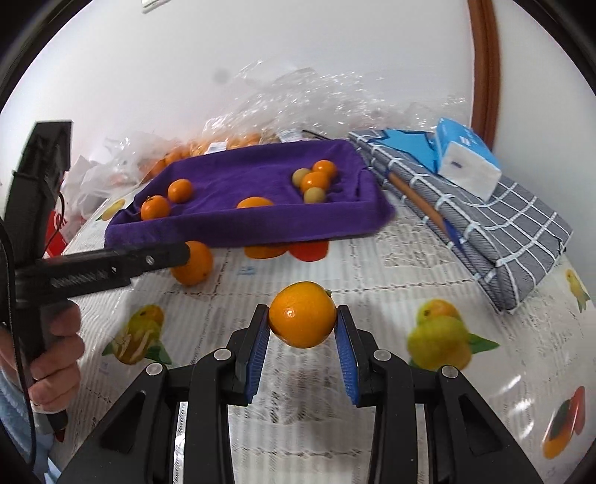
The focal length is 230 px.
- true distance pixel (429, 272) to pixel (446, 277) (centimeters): 1.7
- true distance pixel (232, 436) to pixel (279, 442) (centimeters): 2.8
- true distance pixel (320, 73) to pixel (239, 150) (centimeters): 27.0
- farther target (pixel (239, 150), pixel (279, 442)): pixel (239, 150)
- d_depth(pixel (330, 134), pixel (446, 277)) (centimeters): 20.7
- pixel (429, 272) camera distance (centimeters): 18.1
